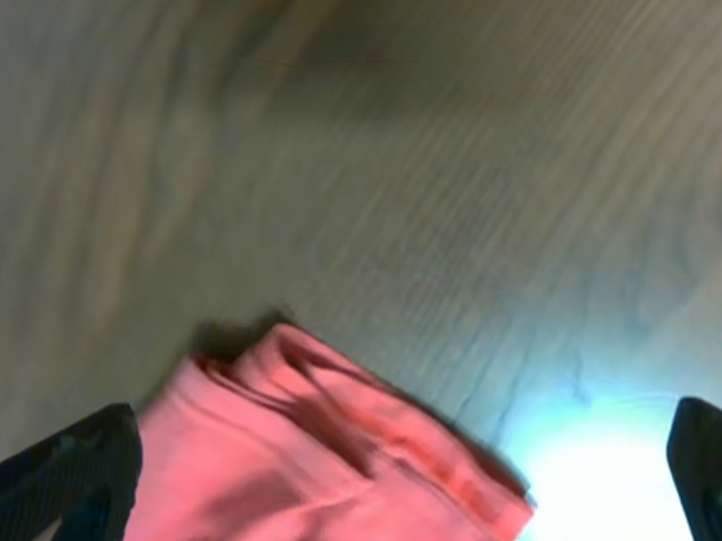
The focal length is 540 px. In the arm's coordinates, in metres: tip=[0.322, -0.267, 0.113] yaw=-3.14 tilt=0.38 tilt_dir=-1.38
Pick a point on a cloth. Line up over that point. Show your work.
Cloth: pixel (296, 460)
Where the gripper would land: (424, 318)
Offset right in the picture ≈ -0.054 m
Offset up in the picture ≈ -0.063 m
Picture right, in the arm's axes = (cos(yaw), sin(yaw)) = (cos(-3.14), sin(-3.14)) = (-1.000, -0.002)
Picture up, in the arm's axes = (-sin(yaw), cos(yaw)) = (0.002, -1.000)
Move = offset right * picture right + offset up * picture up = -0.054 * (-1.000, -0.002) + (-0.063) * (0.002, -1.000) = (0.054, 0.063) m
Target = tip + move = (0.322, -0.267) + (0.054, 0.063) = (0.376, -0.204) m
Distance to move = sqrt(0.054^2 + 0.063^2) = 0.083 m
Lined up to begin with (within 0.02 m)? 0.083 >= 0.02, so no
